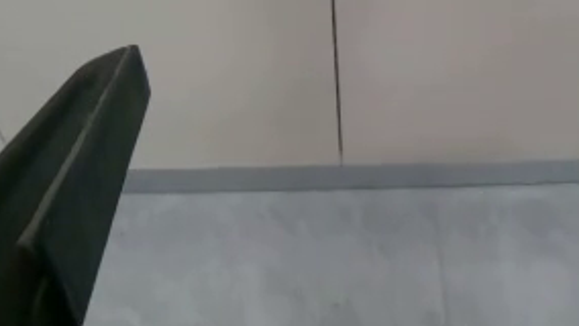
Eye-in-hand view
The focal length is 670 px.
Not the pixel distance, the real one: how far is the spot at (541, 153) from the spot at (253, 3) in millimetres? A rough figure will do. ~413 mm
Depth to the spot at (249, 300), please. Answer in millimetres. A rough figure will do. ~881 mm
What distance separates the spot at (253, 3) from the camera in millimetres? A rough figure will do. ~667 mm
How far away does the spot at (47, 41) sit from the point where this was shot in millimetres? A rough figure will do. ~725 mm
